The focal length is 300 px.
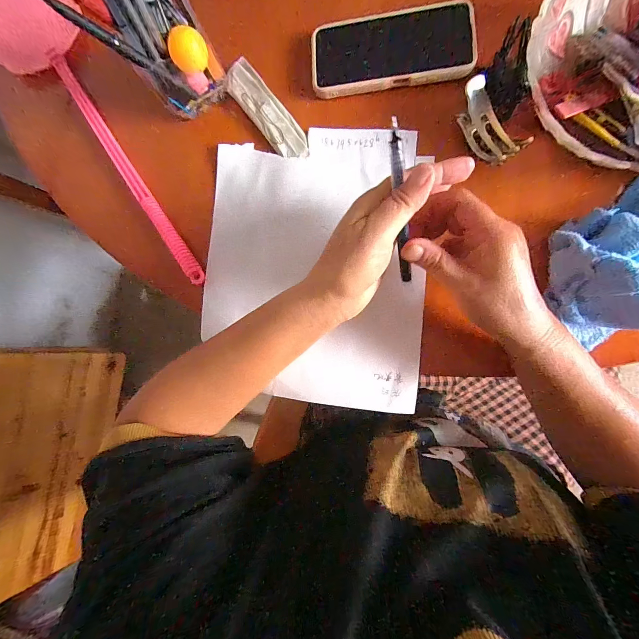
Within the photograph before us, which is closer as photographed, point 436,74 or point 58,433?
point 436,74

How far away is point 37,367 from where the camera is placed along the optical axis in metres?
0.844

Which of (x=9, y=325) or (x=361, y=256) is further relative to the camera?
(x=9, y=325)

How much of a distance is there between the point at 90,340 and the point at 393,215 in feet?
4.166

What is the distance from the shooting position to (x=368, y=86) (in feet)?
1.110

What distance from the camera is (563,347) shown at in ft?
0.764

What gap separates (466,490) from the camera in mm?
248

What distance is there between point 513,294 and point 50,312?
1284 mm

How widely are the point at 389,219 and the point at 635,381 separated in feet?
4.243

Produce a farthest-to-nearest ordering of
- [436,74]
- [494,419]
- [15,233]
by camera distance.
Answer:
[15,233]
[494,419]
[436,74]

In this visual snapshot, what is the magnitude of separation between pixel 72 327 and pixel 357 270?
1222mm

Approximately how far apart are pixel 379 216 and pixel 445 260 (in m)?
0.064

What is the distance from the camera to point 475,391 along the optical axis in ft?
1.724

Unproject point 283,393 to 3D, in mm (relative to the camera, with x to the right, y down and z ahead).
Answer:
(-40, 83, 339)

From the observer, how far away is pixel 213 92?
1.154ft

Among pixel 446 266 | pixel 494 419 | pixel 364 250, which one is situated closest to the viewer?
pixel 364 250

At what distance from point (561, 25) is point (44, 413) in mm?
1341

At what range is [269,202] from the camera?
1.123 ft

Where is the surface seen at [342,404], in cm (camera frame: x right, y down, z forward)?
(2.5, 9.3, 32.8)

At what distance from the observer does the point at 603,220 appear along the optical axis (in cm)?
27.9

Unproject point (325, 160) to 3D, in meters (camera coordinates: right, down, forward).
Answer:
(0.006, -0.179, 0.341)

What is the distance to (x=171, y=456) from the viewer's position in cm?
26.5

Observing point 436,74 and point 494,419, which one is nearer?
point 436,74
